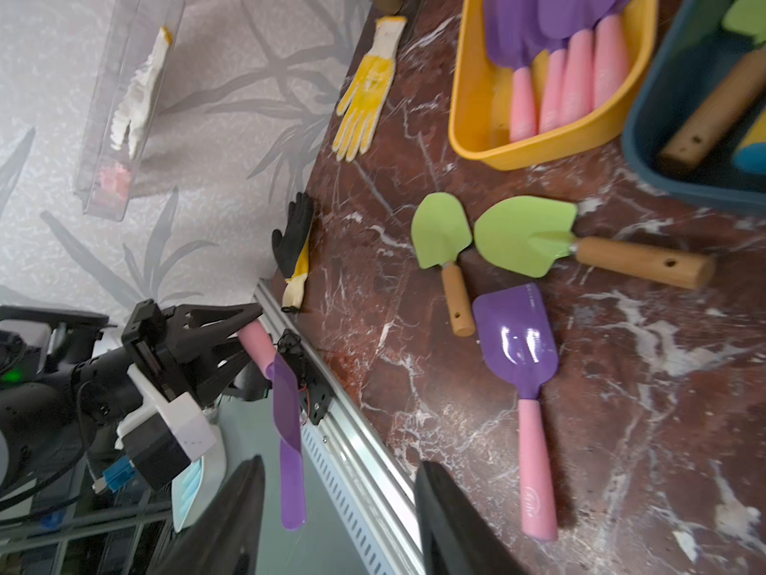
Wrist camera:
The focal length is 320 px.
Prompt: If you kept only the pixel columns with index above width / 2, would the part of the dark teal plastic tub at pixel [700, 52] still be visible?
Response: yes

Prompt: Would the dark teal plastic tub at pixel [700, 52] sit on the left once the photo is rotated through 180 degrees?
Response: yes

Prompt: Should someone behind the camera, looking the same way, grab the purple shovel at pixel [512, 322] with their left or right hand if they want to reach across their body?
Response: left

